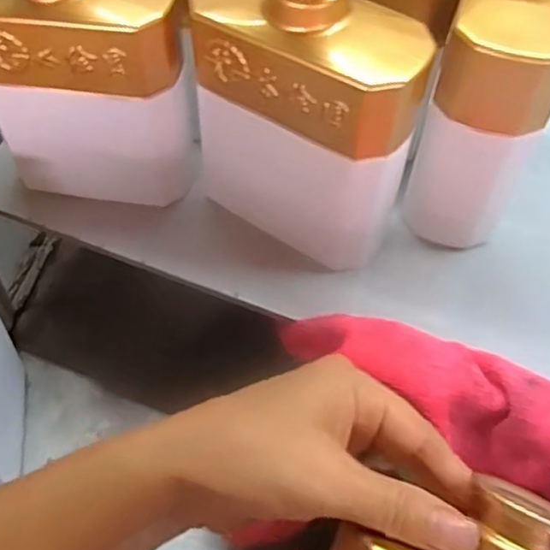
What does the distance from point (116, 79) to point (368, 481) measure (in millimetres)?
206

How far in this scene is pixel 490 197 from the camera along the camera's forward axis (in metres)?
0.333

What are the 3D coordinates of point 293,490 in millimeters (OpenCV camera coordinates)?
(6, 76, 245)

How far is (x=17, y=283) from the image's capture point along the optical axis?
0.485 metres

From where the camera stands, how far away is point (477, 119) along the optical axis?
11.80 inches

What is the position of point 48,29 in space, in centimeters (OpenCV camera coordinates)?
(-10.5, -11.4, 27.7)

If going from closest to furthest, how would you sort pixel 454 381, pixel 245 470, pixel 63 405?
pixel 245 470, pixel 454 381, pixel 63 405

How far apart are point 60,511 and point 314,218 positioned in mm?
181

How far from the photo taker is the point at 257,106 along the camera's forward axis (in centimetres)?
29.7

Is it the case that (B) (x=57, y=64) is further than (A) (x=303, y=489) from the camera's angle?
Yes

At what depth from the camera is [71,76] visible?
297 mm

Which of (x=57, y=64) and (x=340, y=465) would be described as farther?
(x=57, y=64)

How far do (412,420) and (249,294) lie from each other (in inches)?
4.54

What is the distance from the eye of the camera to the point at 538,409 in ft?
0.980

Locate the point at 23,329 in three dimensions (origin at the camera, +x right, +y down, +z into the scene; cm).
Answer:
(-18.6, 4.0, 46.4)

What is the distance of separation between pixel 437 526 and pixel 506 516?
2.7 cm

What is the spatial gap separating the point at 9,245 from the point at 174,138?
0.225 m

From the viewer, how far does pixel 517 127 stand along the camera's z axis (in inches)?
11.65

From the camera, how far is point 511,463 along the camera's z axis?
1.002 feet

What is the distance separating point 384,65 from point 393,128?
2.9 centimetres

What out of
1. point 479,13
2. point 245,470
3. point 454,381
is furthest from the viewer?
point 454,381

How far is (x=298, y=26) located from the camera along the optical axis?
0.873ft

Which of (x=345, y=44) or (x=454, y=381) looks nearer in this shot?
(x=345, y=44)
